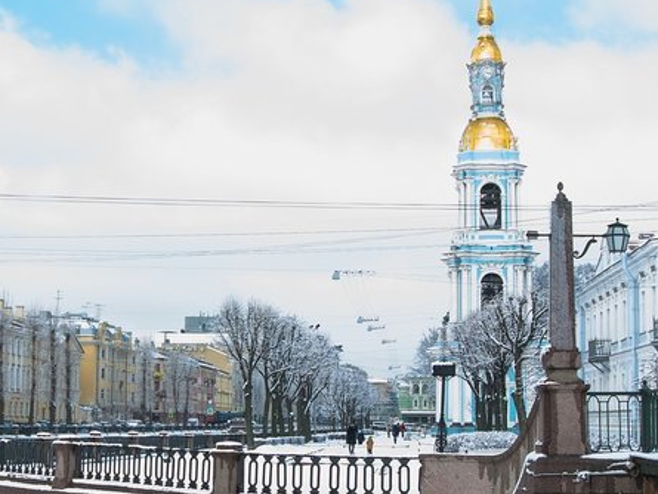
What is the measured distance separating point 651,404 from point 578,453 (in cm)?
111

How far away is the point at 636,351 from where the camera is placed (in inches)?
2279

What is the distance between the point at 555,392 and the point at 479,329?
174 feet

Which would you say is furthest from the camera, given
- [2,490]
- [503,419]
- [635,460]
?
[503,419]

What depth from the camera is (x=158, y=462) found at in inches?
931

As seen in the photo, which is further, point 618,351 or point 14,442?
point 618,351

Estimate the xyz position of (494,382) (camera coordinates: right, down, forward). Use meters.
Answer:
(8.06, 6.62, 66.19)

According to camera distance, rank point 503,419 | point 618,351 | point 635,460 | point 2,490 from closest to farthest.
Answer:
1. point 635,460
2. point 2,490
3. point 618,351
4. point 503,419

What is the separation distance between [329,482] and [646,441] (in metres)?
5.41

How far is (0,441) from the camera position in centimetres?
2865

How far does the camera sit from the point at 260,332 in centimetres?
7544

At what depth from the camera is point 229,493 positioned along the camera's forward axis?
2161cm

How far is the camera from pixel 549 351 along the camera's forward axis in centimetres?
1834

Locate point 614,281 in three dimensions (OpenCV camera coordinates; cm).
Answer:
(1332, 164, 6403)

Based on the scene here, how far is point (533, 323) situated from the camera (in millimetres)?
63848

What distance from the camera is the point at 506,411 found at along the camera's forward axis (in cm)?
7767

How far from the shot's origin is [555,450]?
1766 centimetres

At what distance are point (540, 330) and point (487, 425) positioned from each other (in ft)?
24.8

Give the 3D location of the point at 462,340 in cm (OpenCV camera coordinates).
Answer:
(737, 523, 7525)

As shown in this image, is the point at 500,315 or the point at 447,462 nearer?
the point at 447,462

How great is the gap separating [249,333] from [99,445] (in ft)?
164

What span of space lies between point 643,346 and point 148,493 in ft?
124

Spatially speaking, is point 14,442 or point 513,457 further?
point 14,442
